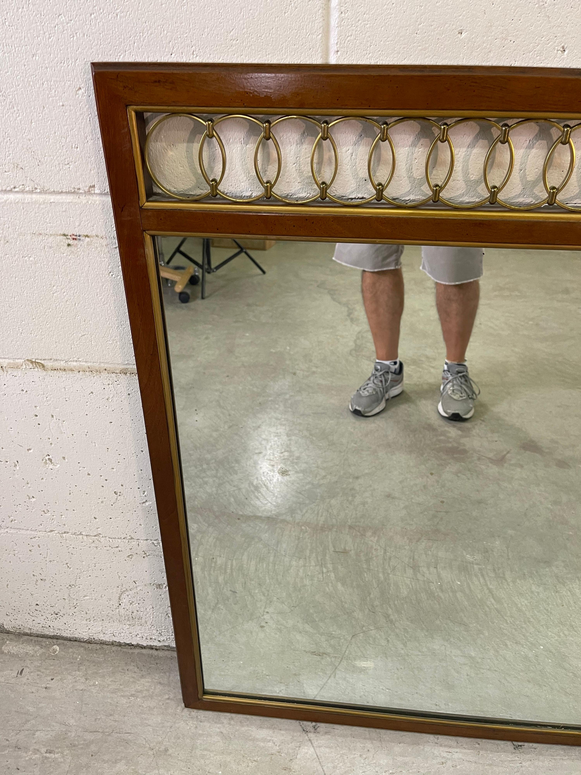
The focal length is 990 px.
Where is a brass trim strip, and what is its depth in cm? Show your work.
Pixel: (174, 445)
Opposite edges: (147, 236), (201, 697)
Span in pixels = sqrt((201 - 147)^2 + (697 - 236)^2) = 464 px
Actual span: about 71.7 cm
Distance from the camera = focal length * actual span / span in pixels = 990 * 71.7 / 464 = 153.0 cm
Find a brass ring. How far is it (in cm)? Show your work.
Pixel: (545, 162)
Opposite edges: (522, 209), (535, 119)
Span in pixels = sqrt((535 - 522)^2 + (209 - 119)^2) = 91 px
Actual span: about 12.5 cm
Distance from the camera = focal length * actual span / span in pixels = 990 * 12.5 / 91 = 136.0 cm
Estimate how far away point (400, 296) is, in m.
1.474
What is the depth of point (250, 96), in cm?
130.3
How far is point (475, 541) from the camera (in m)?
1.666
